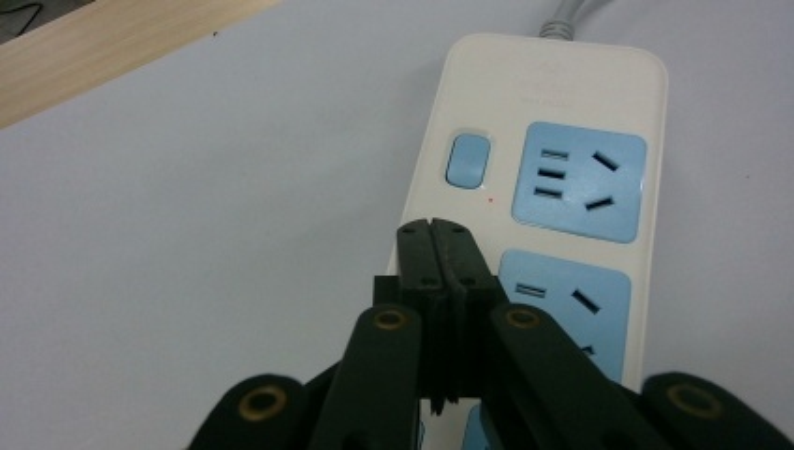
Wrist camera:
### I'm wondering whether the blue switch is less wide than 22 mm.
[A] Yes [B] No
[A]

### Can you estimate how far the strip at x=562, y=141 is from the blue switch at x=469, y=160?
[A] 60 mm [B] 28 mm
[B]

